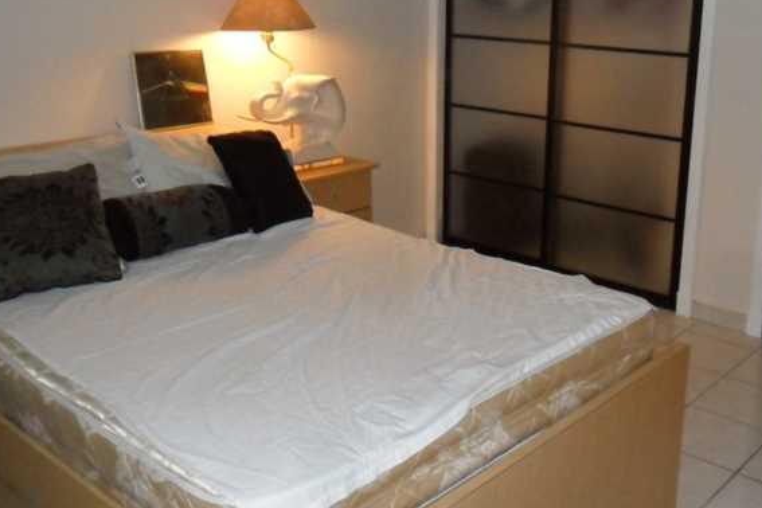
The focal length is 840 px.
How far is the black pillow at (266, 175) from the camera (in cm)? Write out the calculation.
Opposite edges: (239, 131), (282, 224)
Physical size ≈ 36.7 cm
Size in the image = √((282 - 239)² + (224 - 131)²) = 102 px
Distance from the camera = focal length · physical size / size in the image = 840 · 36.7 / 102 = 302.2 cm
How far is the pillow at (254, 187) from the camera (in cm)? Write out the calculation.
Opposite edges: (240, 131), (283, 224)
Physical size ≈ 36.6 cm
Size in the image = √((283 - 240)² + (224 - 131)²) = 102 px
Distance from the camera = focal length · physical size / size in the image = 840 · 36.6 / 102 = 301.4 cm
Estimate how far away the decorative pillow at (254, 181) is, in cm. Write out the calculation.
Opposite edges: (239, 131), (282, 224)
Physical size ≈ 36.7 cm
Size in the image = √((282 - 239)² + (224 - 131)²) = 102 px
Distance from the camera = focal length · physical size / size in the image = 840 · 36.7 / 102 = 302.2 cm
